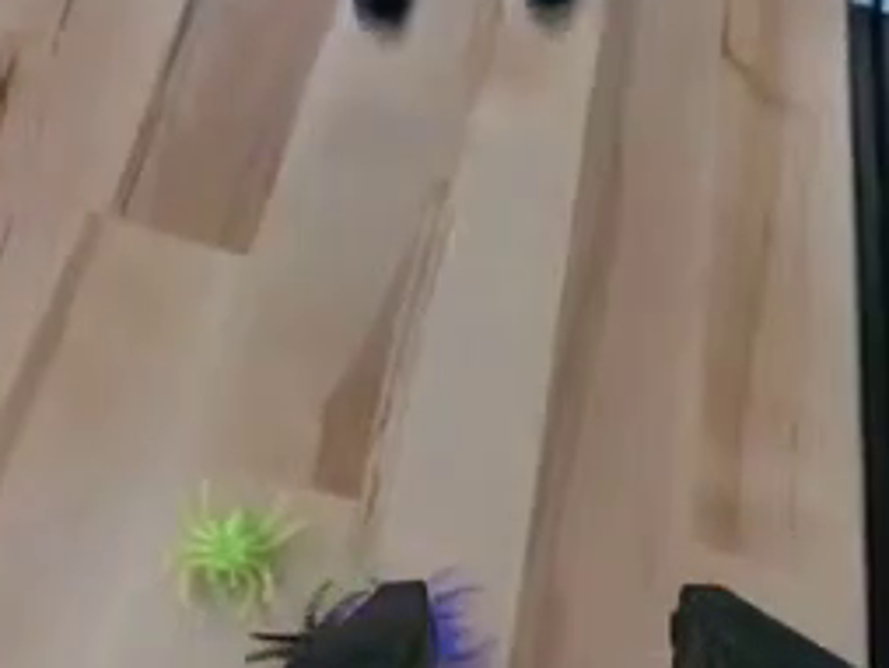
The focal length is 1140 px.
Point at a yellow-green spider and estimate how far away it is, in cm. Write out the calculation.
Pixel: (232, 540)
Endpoints: (182, 544), (278, 562)
Apparent size = sqrt((278 - 182)^2 + (562 - 544)^2) = 98 px
Physical size ≈ 2.3 cm
Distance from the camera = focal length * physical size / apparent size = 1140 * 2.3 / 98 = 26.8 cm
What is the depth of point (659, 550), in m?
0.30
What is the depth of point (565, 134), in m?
0.36
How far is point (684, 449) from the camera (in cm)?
31.5
